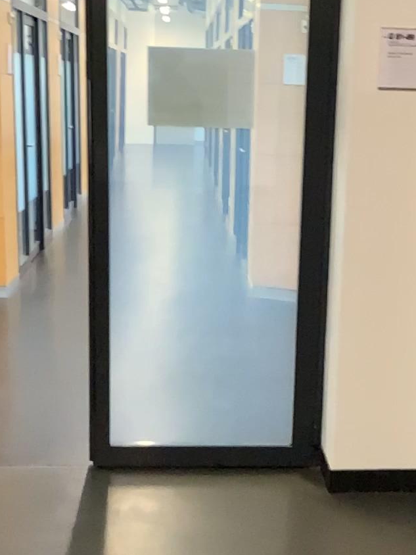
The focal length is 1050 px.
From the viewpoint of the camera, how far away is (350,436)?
13.6ft

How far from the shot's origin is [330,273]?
4064 mm

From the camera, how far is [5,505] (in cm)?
393

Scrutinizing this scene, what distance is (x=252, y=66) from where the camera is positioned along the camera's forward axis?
4.09 m

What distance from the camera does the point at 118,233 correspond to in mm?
4269

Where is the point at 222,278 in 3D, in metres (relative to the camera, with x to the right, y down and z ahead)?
(0.06, 0.00, 4.28)

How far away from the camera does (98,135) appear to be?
13.8ft

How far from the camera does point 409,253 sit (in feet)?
12.9

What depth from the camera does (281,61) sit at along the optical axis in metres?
4.10

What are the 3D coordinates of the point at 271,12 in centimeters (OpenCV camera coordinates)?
(25, -102, 407)

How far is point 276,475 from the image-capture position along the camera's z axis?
4283mm

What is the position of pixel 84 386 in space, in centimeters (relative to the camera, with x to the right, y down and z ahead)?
(-51, 46, 439)
